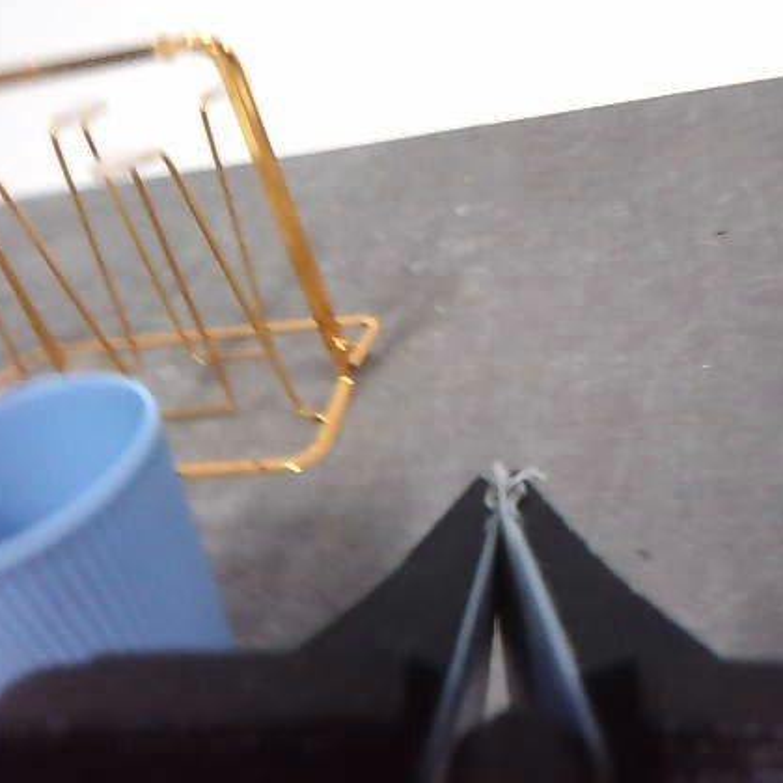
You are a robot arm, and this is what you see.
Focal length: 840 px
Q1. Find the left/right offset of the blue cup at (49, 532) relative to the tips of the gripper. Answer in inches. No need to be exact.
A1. Left 4 in

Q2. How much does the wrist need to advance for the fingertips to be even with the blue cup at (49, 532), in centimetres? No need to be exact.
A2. 6 cm

